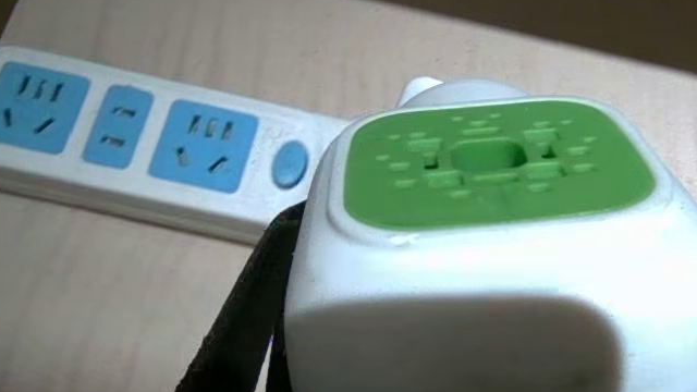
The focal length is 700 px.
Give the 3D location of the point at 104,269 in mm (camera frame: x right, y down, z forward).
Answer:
(-105, 32, 312)

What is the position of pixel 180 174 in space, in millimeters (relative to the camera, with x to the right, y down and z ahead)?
(-69, -8, 300)

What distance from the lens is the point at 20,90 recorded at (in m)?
0.31

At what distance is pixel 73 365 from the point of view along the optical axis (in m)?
0.29

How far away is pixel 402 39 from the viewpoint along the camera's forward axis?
0.36 m

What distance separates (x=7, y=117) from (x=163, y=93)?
63mm

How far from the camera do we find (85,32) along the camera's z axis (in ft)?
1.18

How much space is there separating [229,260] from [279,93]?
86mm

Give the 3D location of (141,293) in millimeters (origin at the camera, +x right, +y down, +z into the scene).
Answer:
(-88, 42, 307)

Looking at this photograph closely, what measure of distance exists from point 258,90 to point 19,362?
0.16 metres

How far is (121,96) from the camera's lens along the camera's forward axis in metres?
0.31

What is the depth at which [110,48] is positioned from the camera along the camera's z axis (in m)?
0.36

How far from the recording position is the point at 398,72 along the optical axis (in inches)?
13.68

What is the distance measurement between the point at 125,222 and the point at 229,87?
0.08 metres

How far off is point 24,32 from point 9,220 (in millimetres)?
94

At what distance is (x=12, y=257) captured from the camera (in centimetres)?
31.3

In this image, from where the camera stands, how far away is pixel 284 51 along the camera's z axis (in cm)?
35.5

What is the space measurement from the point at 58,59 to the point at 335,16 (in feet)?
0.42
